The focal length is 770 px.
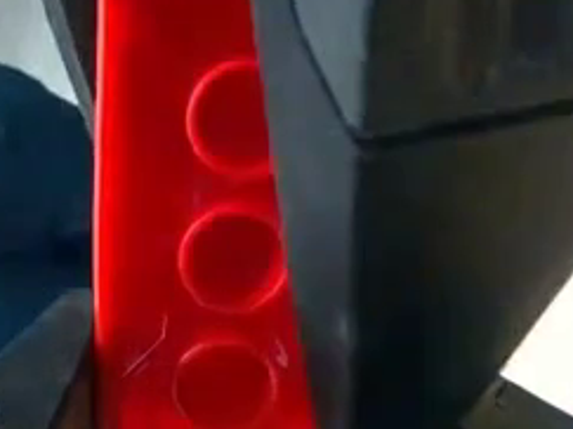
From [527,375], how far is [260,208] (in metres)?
0.35

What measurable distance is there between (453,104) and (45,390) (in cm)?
4.7

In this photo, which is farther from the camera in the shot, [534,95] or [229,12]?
[229,12]

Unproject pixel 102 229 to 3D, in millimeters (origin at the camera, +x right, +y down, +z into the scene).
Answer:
(-20, 2, 80)

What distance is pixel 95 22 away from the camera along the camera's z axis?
3.81 inches

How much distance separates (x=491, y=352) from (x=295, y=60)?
0.103 ft

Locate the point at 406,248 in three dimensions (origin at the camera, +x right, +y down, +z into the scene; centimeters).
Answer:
(0.8, 0.2, 5.3)

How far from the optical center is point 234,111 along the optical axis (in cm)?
7.9

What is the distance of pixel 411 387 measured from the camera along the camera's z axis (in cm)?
6.6

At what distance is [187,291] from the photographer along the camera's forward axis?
0.08 m

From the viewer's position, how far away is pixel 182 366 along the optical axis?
0.09 metres

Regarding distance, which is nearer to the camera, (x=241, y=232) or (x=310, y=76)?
(x=310, y=76)

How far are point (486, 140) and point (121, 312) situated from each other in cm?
4.8

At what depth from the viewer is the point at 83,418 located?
0.08 metres

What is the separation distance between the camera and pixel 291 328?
0.09 metres

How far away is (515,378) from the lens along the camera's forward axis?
0.41 metres

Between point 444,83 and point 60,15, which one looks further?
point 60,15

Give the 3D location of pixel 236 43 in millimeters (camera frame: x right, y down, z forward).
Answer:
(-5, -17, 78)

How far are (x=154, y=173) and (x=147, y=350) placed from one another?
20 mm

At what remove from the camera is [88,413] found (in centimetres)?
8.2
